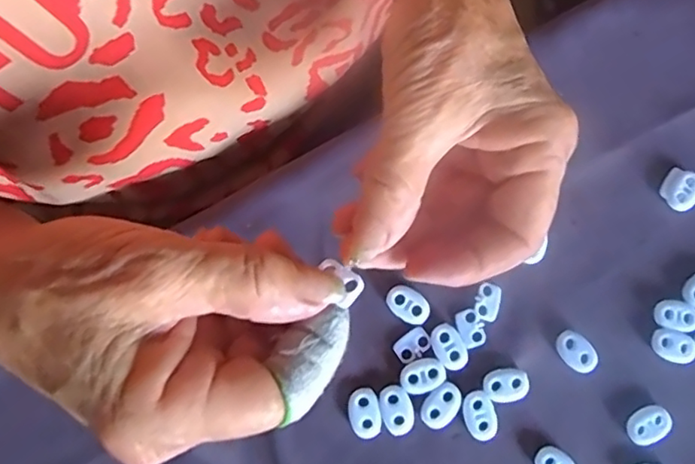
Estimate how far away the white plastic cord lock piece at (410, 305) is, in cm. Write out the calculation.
Edges: (389, 291), (428, 318)
Physical size: about 2.4 cm
Size in the image = sqrt((428 - 389)^2 + (318 - 291)^2) = 47 px
Focal length: about 580 px
Depth = focal length * physical size / size in the image = 580 * 2.4 / 47 = 29.6 cm
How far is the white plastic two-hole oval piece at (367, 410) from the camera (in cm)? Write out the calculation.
Edges: (359, 388), (369, 439)
Physical size: about 2.6 cm
Size in the image = sqrt((369 - 359)^2 + (439 - 388)^2) = 52 px
Depth = focal length * physical size / size in the image = 580 * 2.6 / 52 = 29.0 cm
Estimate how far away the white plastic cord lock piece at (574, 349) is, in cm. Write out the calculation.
Edges: (559, 334), (594, 369)
Physical size: about 2.5 cm
Size in the image = sqrt((594 - 559)^2 + (369 - 334)^2) = 49 px
Depth = focal length * physical size / size in the image = 580 * 2.5 / 49 = 29.6 cm
